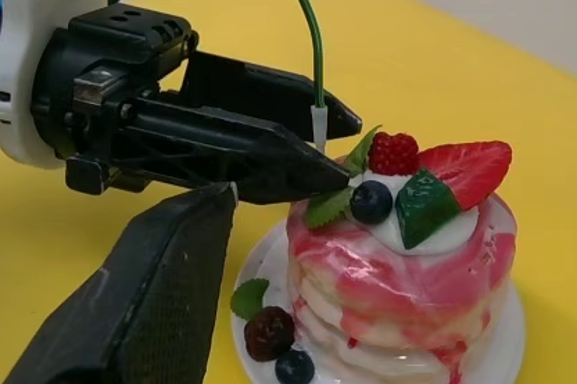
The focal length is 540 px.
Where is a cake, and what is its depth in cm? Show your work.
Location: (401, 258)
Edges: (289, 255), (510, 274)
Apparent size = sqrt((510 - 289)^2 + (274 - 255)^2) = 222 px
Physical size: about 7.7 cm
Depth = focal length * physical size / apparent size = 540 * 7.7 / 222 = 18.7 cm
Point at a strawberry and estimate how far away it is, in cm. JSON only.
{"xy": [472, 169], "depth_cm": 19.0}
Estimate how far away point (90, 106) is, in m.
0.164
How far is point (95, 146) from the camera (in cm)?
17.2
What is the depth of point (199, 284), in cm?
8.2
